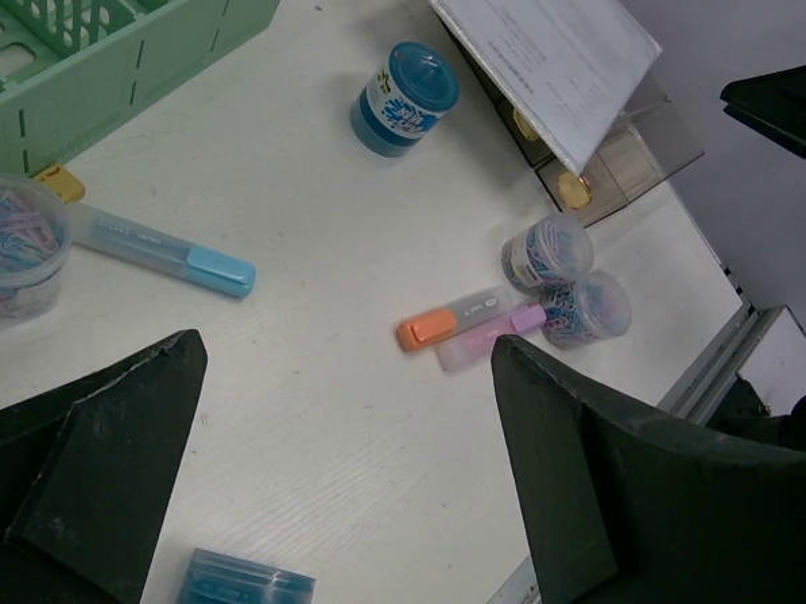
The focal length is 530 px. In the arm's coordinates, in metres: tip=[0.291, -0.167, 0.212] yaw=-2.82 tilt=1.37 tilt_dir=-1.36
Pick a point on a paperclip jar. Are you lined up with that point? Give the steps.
Paperclip jar: at (7, 229)
Going straight down, the gripper lands at: (195, 446)
Error right in the image ≈ -0.114 m
Error up in the image ≈ 0.088 m
Image right, in the arm's axes = (cos(yaw), sin(yaw)) = (cos(-2.82), sin(-2.82)) = (-0.949, -0.316)
Image up, in the arm's axes = (-sin(yaw), cos(yaw)) = (0.316, -0.949)
Move = error right × image right + error up × image up = -0.114 × (-0.949, -0.316) + 0.088 × (0.316, -0.949) = (0.136, -0.047) m
Target = tip + move = (0.291, -0.167) + (0.136, -0.047) = (0.427, -0.214) m
Length of the move = √(0.136² + (-0.047)²) = 0.144 m
Lined up (within 0.02 m)? 0.144 ≥ 0.02, so no
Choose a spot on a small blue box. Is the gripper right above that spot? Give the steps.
Small blue box: at (217, 577)
Going straight down, the gripper lands at: (195, 446)
Error right in the image ≈ 0.009 m
Error up in the image ≈ -0.064 m
Image right, in the arm's axes = (cos(yaw), sin(yaw)) = (cos(-2.82), sin(-2.82)) = (-0.949, -0.316)
Image up, in the arm's axes = (-sin(yaw), cos(yaw)) = (0.316, -0.949)
Move = error right × image right + error up × image up = 0.009 × (-0.949, -0.316) + (-0.064) × (0.316, -0.949) = (-0.029, 0.058) m
Target = tip + move = (0.291, -0.167) + (-0.029, 0.058) = (0.262, -0.109) m
Length of the move = √((-0.029)² + 0.058²) = 0.065 m
Lined up (within 0.02 m)? 0.065 ≥ 0.02, so no
